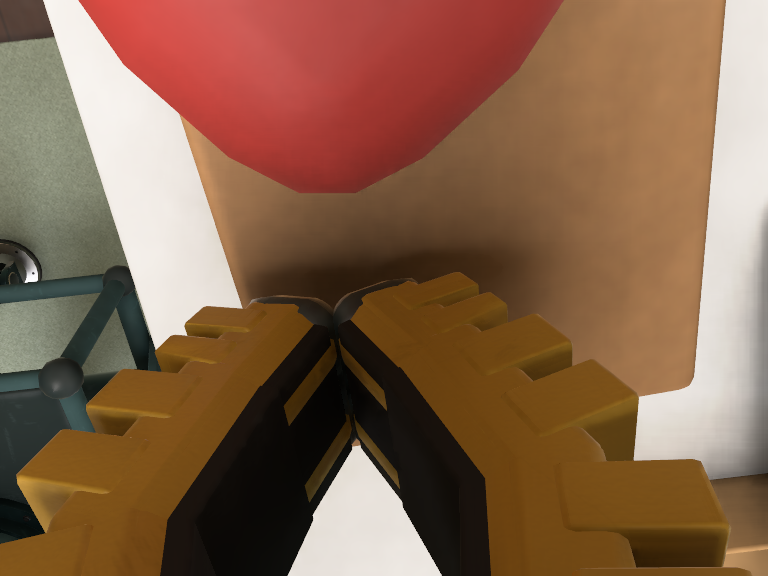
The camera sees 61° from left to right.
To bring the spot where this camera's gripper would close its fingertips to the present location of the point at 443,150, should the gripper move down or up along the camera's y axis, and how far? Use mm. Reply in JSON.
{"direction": "up", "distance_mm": 44}

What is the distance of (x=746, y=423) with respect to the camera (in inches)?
11.18

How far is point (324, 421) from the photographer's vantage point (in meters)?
0.11

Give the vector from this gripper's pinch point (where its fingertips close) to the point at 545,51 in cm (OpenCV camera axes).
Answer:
(3.5, -6.0, -0.2)

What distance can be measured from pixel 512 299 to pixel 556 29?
0.05m

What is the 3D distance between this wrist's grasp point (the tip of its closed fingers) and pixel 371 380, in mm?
16

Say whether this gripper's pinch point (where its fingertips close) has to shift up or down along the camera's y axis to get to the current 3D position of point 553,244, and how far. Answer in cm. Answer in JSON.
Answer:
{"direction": "up", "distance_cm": 2.7}

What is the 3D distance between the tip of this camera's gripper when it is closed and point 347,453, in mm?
13

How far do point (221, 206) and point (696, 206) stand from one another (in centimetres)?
9.4

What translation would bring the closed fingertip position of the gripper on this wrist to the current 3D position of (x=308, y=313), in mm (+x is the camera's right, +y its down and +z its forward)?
(-6, -14, -7)

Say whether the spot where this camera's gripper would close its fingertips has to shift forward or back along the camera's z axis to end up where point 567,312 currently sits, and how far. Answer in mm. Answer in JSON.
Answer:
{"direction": "forward", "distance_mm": 25}

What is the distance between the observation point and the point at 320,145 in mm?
67

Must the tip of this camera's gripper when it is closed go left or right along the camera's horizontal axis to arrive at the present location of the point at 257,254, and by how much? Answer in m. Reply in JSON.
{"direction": "left", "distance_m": 0.018}

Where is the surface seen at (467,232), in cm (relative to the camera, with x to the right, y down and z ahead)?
(1.7, -1.1, 13.1)

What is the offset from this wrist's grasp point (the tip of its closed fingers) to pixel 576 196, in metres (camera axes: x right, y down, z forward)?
(0.045, -0.036, 0.012)

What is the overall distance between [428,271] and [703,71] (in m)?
0.06

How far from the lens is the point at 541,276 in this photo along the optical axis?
137 millimetres

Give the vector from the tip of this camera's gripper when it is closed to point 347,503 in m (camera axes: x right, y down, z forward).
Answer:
(-0.009, 0.078, 0.175)

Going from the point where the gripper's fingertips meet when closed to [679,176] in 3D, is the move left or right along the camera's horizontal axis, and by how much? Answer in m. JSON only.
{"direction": "right", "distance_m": 0.065}

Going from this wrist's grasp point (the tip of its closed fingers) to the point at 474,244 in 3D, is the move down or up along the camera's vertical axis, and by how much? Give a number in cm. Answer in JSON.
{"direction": "up", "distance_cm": 2.7}
